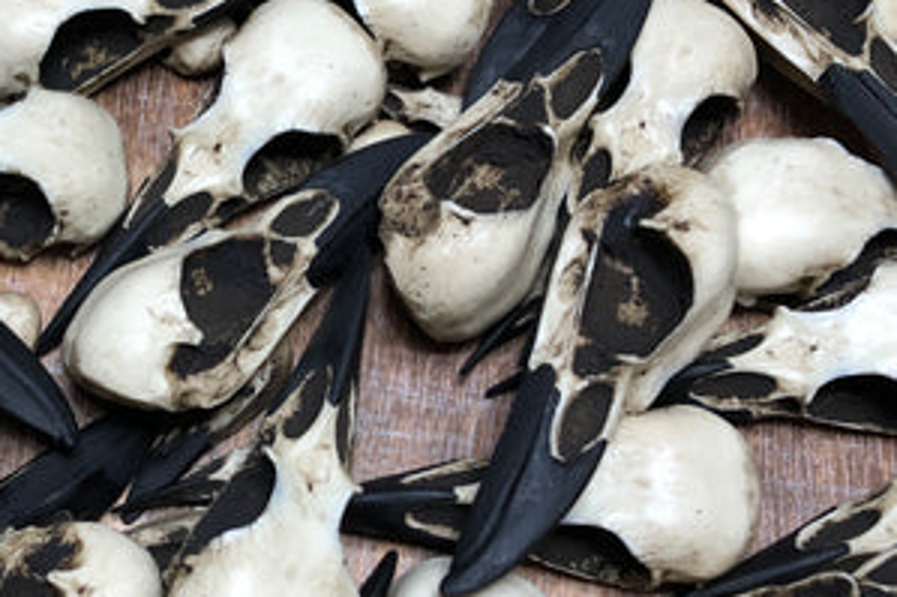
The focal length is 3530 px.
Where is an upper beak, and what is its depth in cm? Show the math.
Position in the image: (520, 490)
Endpoints: (472, 592), (553, 370)
Span in the image = √((553 − 472)² + (592 − 370)²) = 236 px
Physical span ≈ 3.9 cm
Depth = focal length × physical span ÷ span in the image = 3530 × 3.9 ÷ 236 = 58.3 cm
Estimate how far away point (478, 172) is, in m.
0.62
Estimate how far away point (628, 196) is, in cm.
60.4
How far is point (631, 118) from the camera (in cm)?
62.8
